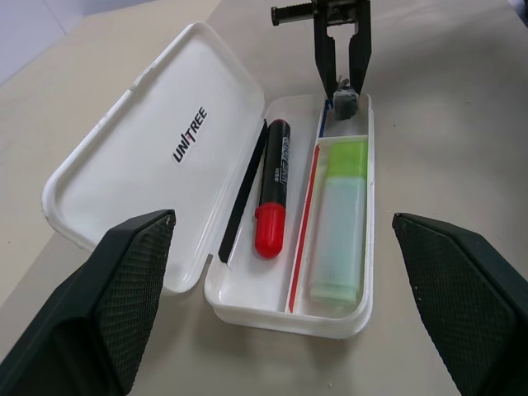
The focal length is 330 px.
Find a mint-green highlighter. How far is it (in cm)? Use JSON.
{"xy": [336, 278], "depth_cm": 17.8}
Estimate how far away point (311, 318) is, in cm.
15.9
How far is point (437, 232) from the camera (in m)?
0.078
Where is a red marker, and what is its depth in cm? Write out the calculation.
Location: (270, 214)
Edges: (260, 188), (286, 189)
Size in the image = sqrt((286 - 260)^2 + (189 - 188)^2) = 26 px
Actual size: about 1.8 cm
Depth = focal length * actual size / size in the image = 330 * 1.8 / 26 = 22.8 cm
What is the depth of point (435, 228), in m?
0.079
